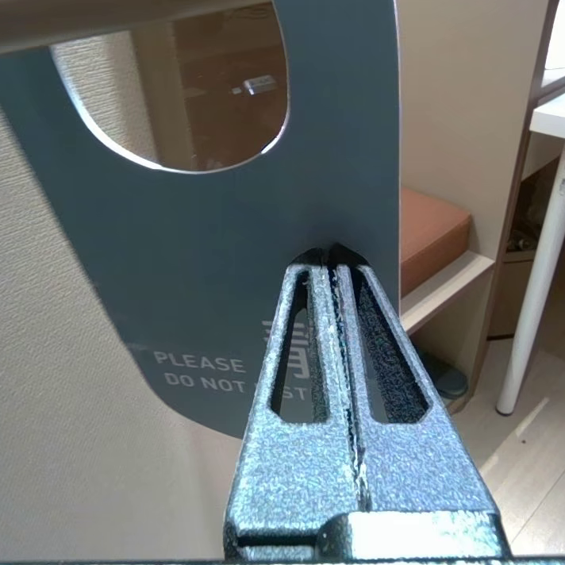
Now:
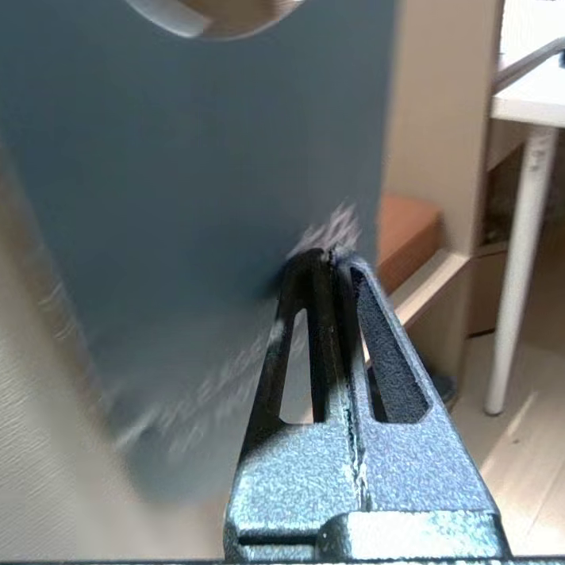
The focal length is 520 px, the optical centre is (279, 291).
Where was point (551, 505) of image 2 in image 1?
[549, 503]
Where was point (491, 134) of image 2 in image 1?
[527, 145]
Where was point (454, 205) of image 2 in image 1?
[484, 211]
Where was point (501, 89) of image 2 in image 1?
[542, 104]
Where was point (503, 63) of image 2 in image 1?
[546, 79]
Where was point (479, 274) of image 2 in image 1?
[504, 280]
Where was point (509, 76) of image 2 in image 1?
[551, 92]
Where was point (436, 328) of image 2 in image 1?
[455, 327]
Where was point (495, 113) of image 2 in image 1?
[533, 126]
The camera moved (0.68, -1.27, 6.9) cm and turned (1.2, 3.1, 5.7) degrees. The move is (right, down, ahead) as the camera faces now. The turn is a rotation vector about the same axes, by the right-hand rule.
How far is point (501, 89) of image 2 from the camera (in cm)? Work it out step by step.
In image 1: (542, 104)
Lens distortion: small
Corrected for the turn = (542, 104) rotated by (-1.2, -3.1, -5.7) degrees = (487, 98)
Parallax in x = 487 − 501 = -14 px
Pixels from centre = 487 − 279 = 208 px
Depth = (focal length × move right − pixels from centre × move ahead) ÷ parallax = (520 × 0.68 − 208 × 6.9) ÷ (-14) = (353.6 − 1435.2) ÷ (-14) = -1081.6 ÷ (-14) = 77.3 cm
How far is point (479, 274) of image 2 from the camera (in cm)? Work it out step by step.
In image 1: (504, 280)
Lens distortion: small
Corrected for the turn = (504, 280) rotated by (-1.2, -3.1, -5.7) degrees = (470, 271)
Parallax in x = 470 − 479 = -9 px, too small to triangulate
Estimated depth ≈ 122.6 cm
